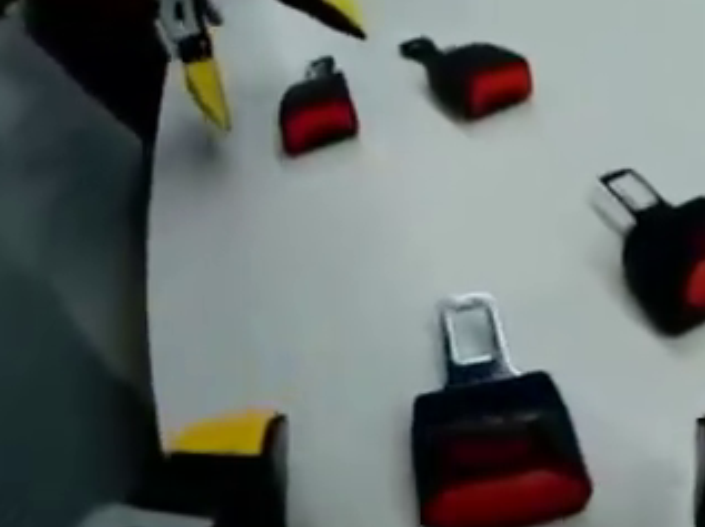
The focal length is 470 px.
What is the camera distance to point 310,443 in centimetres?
16.7

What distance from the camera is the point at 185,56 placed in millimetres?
281

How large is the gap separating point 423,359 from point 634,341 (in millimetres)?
81

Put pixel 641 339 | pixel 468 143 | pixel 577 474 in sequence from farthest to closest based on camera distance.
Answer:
pixel 468 143 > pixel 641 339 > pixel 577 474

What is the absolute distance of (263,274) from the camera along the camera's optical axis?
235mm

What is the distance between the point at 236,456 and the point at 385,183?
195 millimetres

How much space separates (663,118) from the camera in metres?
0.23

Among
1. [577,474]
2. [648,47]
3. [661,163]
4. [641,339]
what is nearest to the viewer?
[577,474]

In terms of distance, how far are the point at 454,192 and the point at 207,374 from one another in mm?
151

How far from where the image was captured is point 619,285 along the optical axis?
16.7 cm

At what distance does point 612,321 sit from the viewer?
0.16 meters

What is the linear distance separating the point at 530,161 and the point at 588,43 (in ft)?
0.56

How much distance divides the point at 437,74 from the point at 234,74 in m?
0.26

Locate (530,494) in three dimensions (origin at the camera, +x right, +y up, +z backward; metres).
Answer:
(0.045, -0.065, -0.112)

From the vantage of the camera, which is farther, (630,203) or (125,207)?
(125,207)

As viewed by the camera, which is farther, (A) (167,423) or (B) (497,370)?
(A) (167,423)

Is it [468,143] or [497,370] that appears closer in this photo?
[497,370]

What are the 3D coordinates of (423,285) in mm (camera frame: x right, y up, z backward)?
(30, -10, -200)

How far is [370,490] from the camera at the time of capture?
14.8cm

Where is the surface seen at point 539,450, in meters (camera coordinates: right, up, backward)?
(0.048, -0.053, -0.114)

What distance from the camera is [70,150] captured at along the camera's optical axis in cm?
29.5

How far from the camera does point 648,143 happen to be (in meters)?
0.22

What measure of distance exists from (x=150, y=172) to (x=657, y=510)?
1.388 feet
